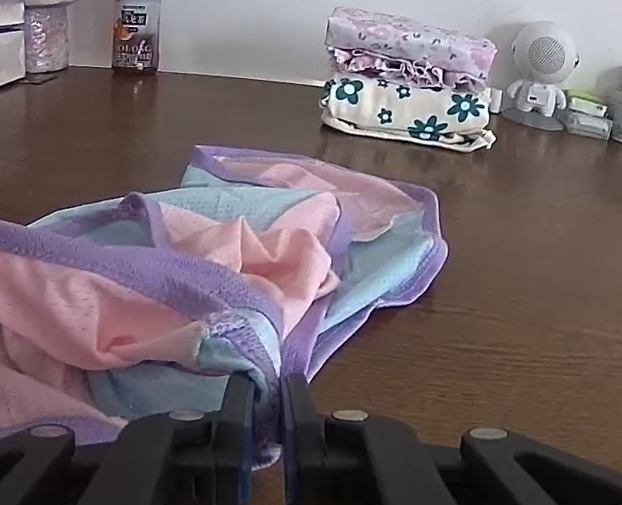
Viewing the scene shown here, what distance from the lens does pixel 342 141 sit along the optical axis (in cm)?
58.2

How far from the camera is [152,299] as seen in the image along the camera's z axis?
0.165m

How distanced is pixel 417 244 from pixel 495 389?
0.330ft

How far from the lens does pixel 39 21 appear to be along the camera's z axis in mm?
739

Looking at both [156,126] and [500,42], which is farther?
[500,42]

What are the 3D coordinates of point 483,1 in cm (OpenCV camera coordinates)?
(23.2, -32.8, 76.9)

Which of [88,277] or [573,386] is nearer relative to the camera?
[88,277]

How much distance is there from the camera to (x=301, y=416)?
0.367 ft

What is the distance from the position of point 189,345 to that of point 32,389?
0.054 meters

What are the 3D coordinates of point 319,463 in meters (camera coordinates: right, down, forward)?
(0.002, 0.034, 0.099)

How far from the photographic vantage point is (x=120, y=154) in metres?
0.485

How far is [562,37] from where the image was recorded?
0.712 m

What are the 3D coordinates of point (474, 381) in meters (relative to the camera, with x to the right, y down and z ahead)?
(0.071, 0.056, 0.263)

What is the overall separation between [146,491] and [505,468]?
0.155 feet

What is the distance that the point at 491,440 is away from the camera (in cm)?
8.9

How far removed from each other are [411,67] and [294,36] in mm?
280

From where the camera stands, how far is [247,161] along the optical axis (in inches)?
18.16

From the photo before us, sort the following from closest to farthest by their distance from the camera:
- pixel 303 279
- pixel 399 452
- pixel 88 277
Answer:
pixel 399 452 < pixel 88 277 < pixel 303 279

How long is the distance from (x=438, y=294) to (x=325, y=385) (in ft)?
0.348

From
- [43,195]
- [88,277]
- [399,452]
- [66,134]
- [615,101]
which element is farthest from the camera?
[615,101]

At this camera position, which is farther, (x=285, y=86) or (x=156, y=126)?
(x=285, y=86)

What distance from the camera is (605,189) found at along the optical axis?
54.6 cm

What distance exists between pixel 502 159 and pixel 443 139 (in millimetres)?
61
